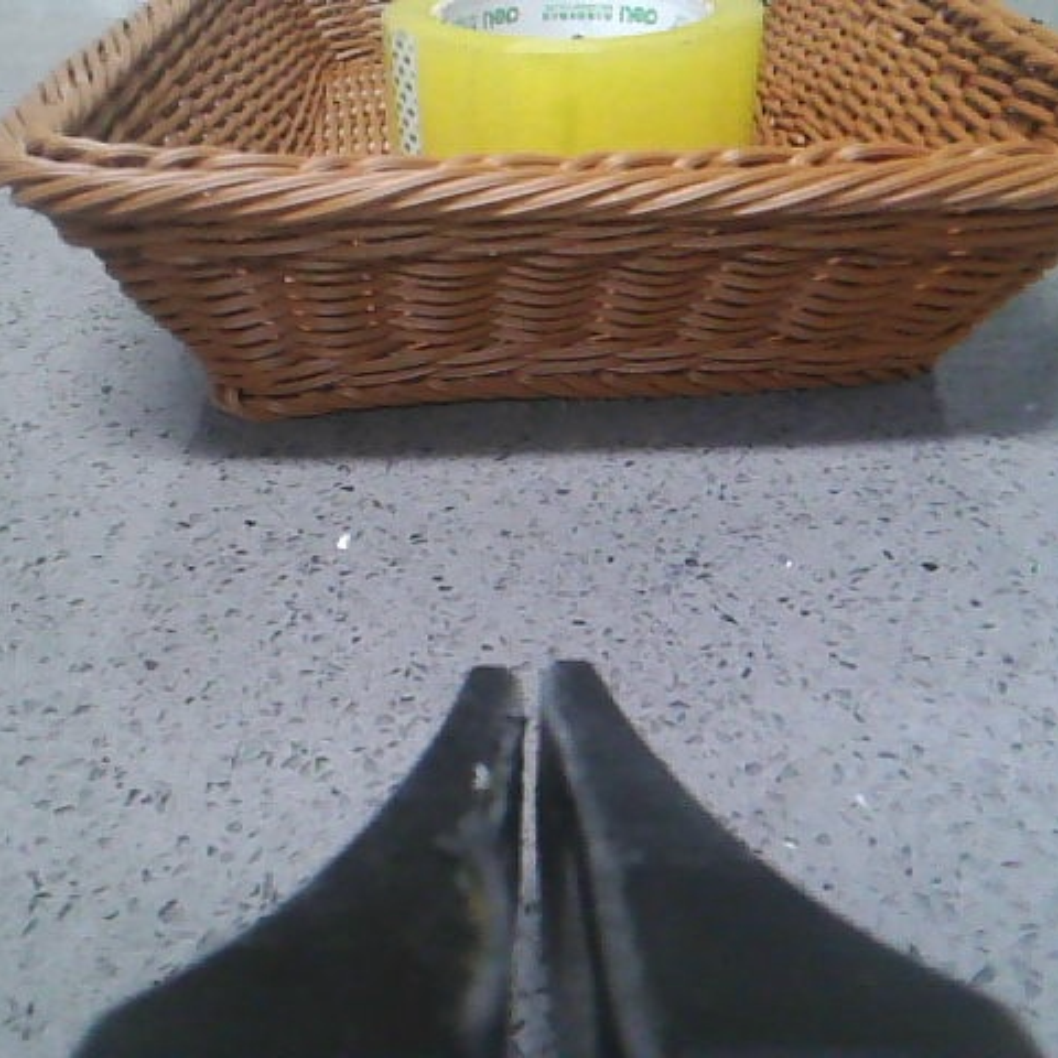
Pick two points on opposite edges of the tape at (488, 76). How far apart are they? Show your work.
True size ≈ 10.2 cm
Edges: (389, 78), (757, 78)
Size in the image = 757 − 389 = 368 px
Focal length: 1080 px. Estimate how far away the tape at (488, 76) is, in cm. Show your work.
Distance from the camera = focal length × true size / size in the image = 1080 × 10.2 / 368 = 29.9 cm
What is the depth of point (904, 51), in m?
0.33
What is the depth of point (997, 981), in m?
0.14
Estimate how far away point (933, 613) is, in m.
0.20
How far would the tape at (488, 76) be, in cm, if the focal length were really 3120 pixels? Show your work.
Distance from the camera = focal length × true size / size in the image = 3120 × 10.2 / 368 = 86.5 cm
